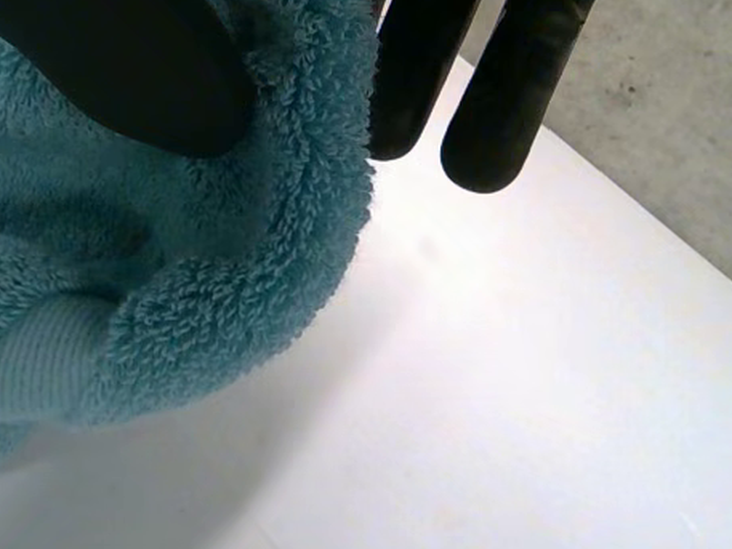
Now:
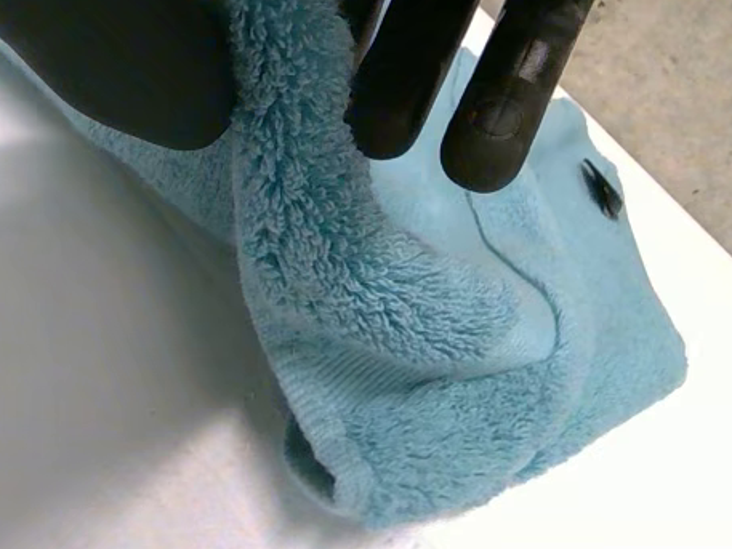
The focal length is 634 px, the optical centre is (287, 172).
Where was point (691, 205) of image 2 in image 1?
out of view
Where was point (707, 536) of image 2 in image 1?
out of view
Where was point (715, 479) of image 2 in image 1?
out of view
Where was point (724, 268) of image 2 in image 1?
out of view
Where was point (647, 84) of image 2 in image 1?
[687, 164]
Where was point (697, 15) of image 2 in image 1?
[730, 96]
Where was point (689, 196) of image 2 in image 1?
out of view
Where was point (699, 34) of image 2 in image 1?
out of view
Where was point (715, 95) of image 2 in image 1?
out of view
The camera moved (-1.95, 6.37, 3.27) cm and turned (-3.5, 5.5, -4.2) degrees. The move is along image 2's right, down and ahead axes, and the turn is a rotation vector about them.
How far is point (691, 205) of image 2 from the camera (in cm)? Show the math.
Same point in image 1: out of view, so can't triangulate
Depth ~ 58.6 cm
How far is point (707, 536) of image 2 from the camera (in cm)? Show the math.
Same point in image 1: out of view, so can't triangulate
Depth ~ 29.8 cm
